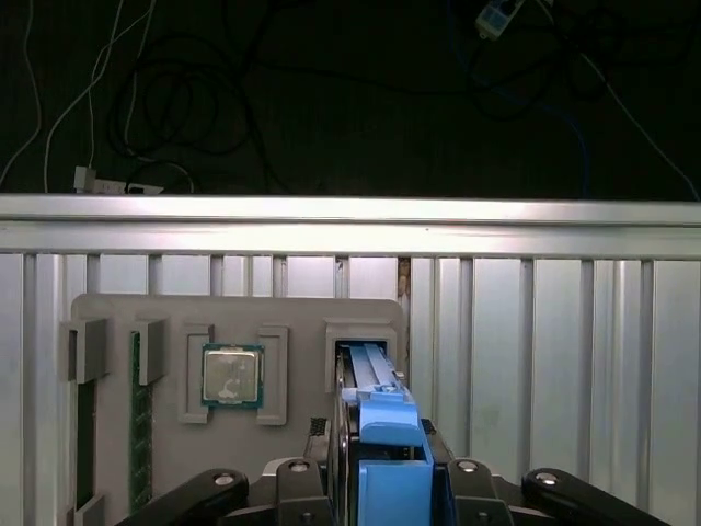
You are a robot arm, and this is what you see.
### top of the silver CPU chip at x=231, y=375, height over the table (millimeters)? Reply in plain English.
Its top is 21 mm up.

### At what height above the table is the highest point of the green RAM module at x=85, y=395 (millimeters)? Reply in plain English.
Its top is 22 mm up.

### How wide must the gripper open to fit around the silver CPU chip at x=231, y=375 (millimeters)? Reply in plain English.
I'd estimate 34 mm.

